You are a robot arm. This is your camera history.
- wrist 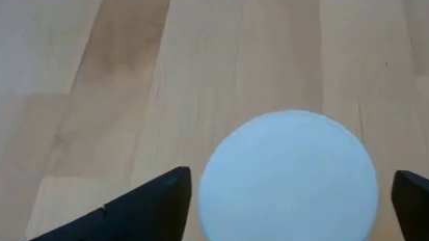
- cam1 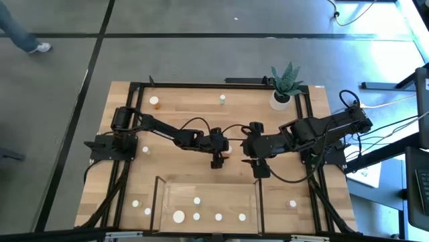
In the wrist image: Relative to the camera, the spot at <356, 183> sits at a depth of 7 cm.
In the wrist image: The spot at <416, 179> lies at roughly 9 cm from the camera.
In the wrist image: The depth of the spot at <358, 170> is 8 cm.
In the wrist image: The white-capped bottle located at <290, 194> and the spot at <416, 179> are 4 cm apart.
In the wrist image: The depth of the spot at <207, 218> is 8 cm.
